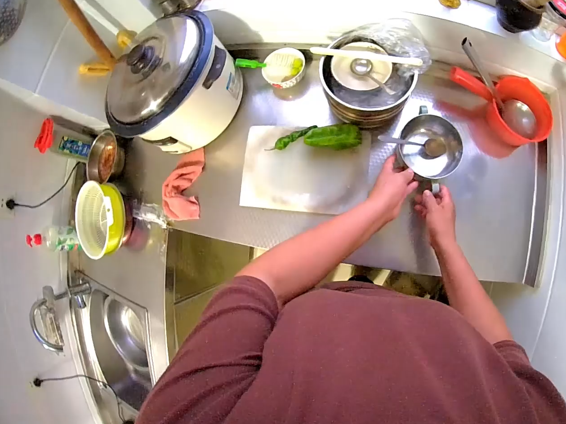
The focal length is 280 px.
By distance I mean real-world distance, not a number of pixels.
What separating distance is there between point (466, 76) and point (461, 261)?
15.55 inches

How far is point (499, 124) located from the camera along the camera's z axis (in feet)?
1.650

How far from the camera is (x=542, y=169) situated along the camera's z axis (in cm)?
44.2

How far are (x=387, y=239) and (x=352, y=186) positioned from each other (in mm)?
225

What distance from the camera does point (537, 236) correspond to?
44.8 centimetres

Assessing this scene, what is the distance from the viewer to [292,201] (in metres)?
0.623

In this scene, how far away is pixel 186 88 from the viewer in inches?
18.08

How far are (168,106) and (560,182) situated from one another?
2.830 feet

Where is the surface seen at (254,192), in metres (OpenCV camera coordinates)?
(-0.066, -0.045, 0.646)

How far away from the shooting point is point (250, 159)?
656mm

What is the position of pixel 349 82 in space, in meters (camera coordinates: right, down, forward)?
(0.132, -0.283, 0.540)

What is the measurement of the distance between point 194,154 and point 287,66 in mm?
324

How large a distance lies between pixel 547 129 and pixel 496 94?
0.155 m

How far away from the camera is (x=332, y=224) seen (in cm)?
39.9

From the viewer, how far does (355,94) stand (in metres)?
0.527

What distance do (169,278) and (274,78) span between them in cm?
62.9

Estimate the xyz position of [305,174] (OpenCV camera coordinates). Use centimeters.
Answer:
(4.8, -8.4, 61.0)

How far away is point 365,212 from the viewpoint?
0.410 m
